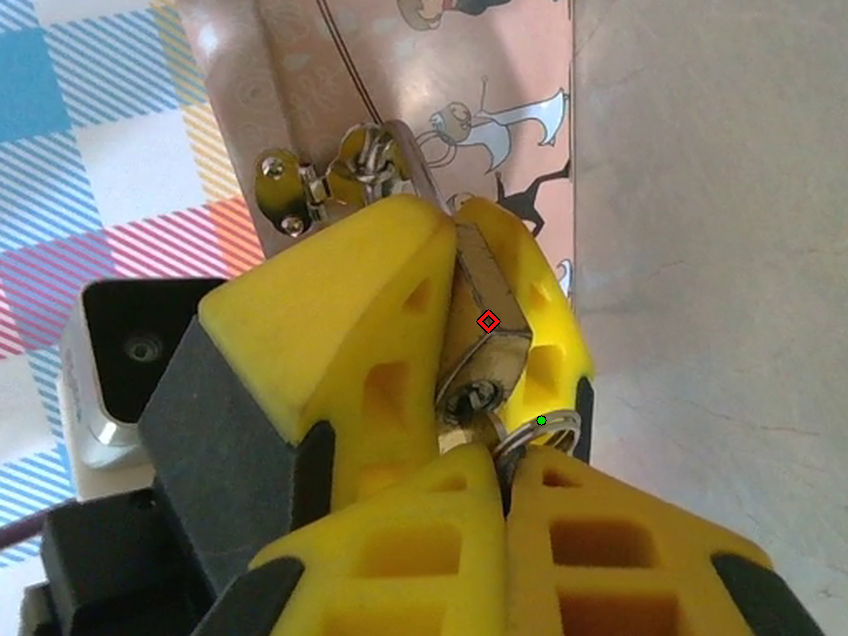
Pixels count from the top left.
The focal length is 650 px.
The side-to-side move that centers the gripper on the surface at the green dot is 0.6 cm to the right.
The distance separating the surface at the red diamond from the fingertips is 2.3 cm.
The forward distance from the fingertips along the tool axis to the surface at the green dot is 1.5 cm.
